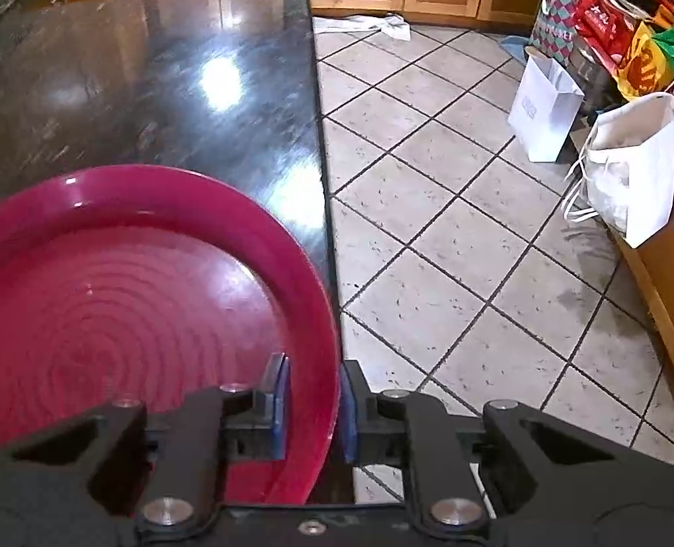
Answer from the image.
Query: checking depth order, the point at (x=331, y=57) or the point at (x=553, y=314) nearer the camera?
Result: the point at (x=553, y=314)
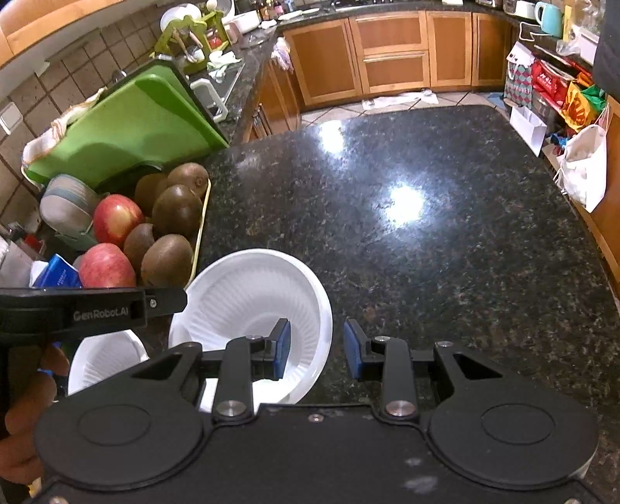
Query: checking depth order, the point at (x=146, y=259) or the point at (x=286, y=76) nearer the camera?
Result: the point at (x=146, y=259)
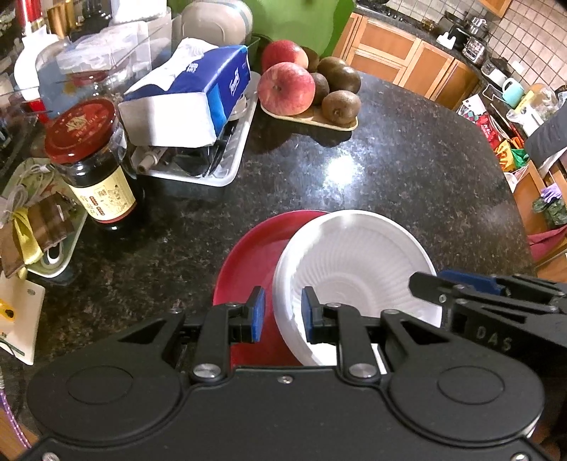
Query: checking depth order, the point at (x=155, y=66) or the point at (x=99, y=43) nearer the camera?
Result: the point at (x=99, y=43)
